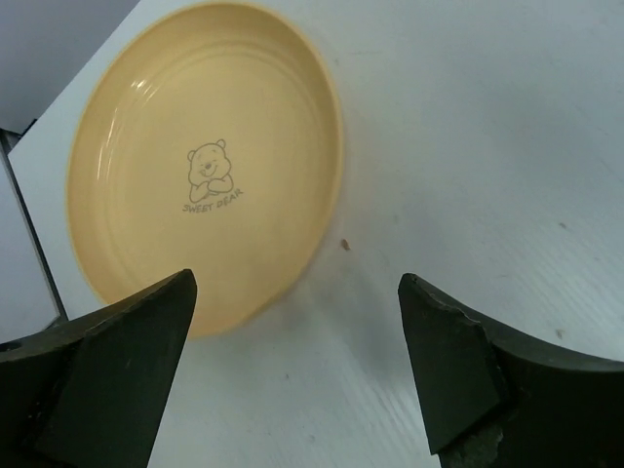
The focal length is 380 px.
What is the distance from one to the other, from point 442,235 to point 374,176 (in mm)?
46

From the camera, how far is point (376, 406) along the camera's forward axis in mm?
189

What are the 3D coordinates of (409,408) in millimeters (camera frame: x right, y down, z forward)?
(47, 81, 183)

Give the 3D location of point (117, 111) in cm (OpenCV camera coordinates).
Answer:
(-13.4, -8.8, 25.9)

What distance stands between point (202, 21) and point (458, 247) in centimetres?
20.3

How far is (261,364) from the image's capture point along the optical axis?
0.711 ft

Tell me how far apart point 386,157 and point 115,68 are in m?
0.193

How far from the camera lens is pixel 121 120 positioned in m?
0.260

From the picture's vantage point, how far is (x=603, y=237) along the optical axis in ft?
0.523

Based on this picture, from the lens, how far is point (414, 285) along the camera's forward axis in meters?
0.132

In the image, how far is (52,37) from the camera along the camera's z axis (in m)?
0.321

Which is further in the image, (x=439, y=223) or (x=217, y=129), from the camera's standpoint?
(x=217, y=129)

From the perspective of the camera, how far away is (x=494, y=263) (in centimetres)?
17.5

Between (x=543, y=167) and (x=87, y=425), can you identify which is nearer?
(x=87, y=425)

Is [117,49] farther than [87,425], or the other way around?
[117,49]

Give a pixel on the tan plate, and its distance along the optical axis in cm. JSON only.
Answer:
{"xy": [205, 166], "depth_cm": 24.0}

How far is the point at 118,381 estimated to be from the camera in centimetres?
9.3

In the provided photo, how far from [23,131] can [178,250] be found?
0.261m
